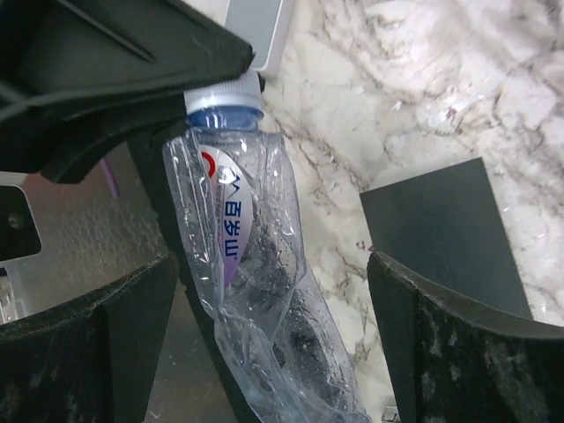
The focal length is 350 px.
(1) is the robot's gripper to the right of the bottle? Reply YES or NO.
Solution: YES
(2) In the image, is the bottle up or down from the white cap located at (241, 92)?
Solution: down
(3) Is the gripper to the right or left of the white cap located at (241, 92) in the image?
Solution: right
